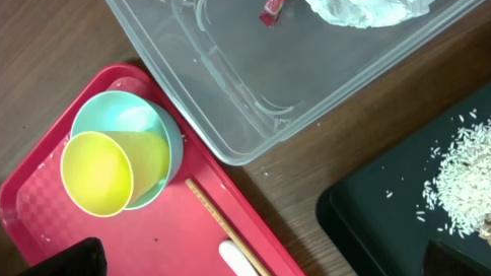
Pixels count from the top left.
the yellow cup forward offset from the gripper tips along the approach axis	8 in
lateral gap from the jaws to the yellow cup	6 in to the left
